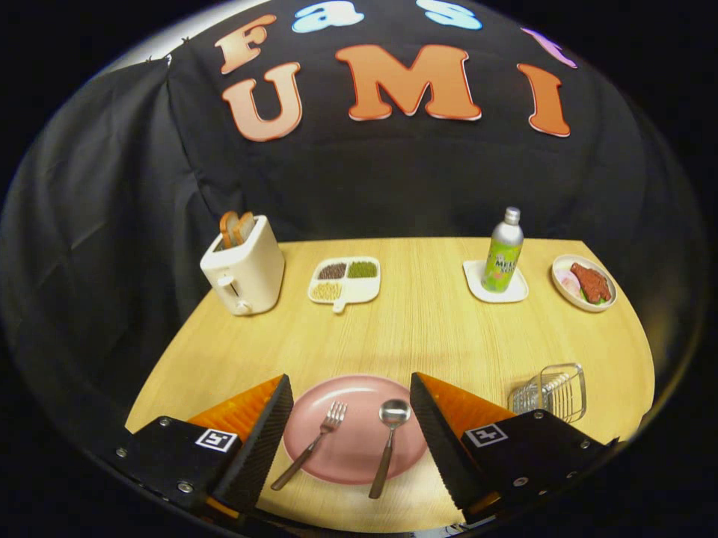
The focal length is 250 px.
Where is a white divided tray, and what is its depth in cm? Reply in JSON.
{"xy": [344, 281], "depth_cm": 55.7}
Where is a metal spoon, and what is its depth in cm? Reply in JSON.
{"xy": [387, 441], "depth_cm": 25.4}
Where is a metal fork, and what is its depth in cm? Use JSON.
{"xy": [311, 446], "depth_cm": 25.5}
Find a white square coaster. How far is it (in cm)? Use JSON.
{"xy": [515, 293], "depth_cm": 42.8}
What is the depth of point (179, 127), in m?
0.56
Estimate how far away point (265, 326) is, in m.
0.49
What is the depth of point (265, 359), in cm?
42.1
